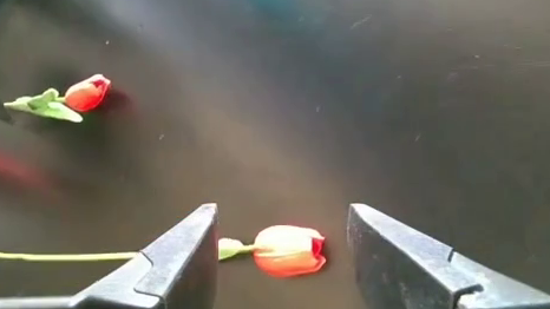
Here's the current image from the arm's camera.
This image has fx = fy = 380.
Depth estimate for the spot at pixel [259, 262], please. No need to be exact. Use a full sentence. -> The depth of the spot at pixel [259, 262] is 26 centimeters.
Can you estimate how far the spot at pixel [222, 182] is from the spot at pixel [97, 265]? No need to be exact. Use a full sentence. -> A straight line from the spot at pixel [97, 265] to the spot at pixel [222, 182] would be 14 centimeters long.
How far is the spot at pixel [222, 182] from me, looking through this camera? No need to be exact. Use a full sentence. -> The spot at pixel [222, 182] appears at a camera distance of 31 centimeters.
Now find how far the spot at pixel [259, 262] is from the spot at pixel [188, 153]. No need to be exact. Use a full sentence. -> The estimated distance from the spot at pixel [259, 262] to the spot at pixel [188, 153] is 12 centimeters.
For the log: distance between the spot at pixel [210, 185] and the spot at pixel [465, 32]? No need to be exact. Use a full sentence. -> distance from the spot at pixel [210, 185] to the spot at pixel [465, 32] is roughly 22 centimeters
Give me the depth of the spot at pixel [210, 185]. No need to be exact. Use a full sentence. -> The spot at pixel [210, 185] is at a depth of 32 centimeters.
